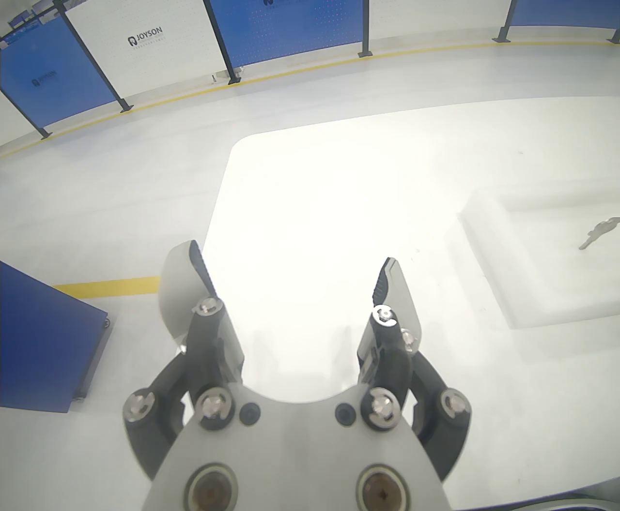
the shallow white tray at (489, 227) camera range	277 millimetres
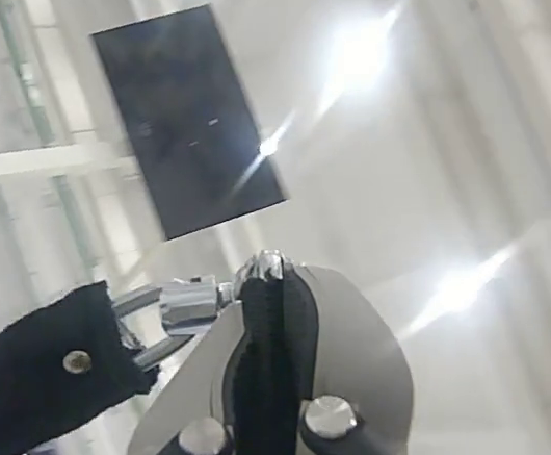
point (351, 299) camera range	106 millimetres
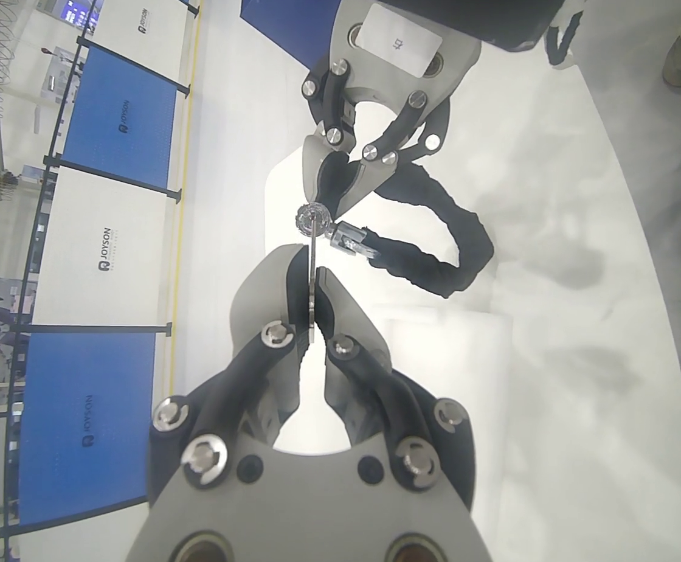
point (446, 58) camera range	134 millimetres
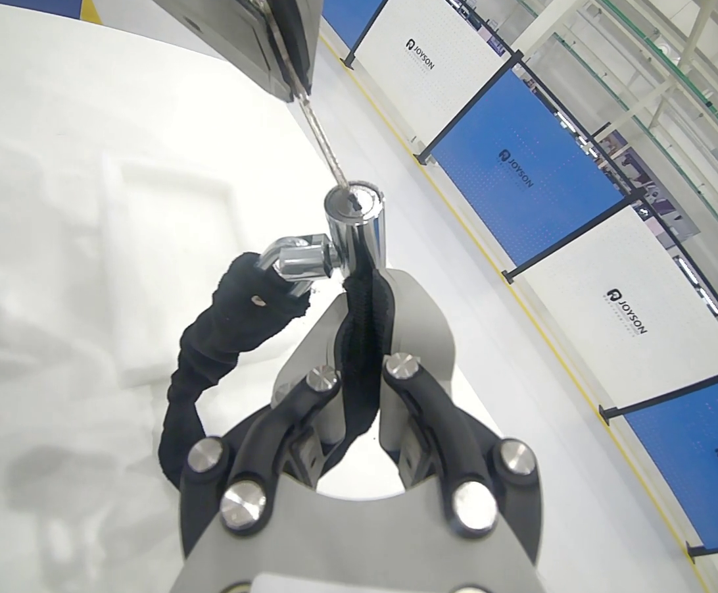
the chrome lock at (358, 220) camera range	92 millimetres
